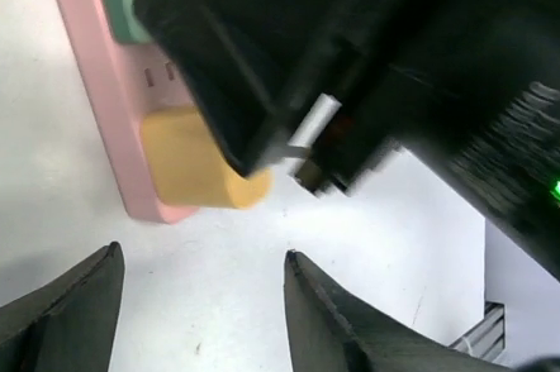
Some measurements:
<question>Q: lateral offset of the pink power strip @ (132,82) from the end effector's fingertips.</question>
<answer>left by 3.3 centimeters</answer>
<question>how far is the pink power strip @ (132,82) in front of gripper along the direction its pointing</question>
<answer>8.8 centimeters</answer>
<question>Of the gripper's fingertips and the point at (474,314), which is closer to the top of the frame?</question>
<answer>the gripper's fingertips</answer>
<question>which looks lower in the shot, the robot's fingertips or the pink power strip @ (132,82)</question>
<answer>the robot's fingertips</answer>
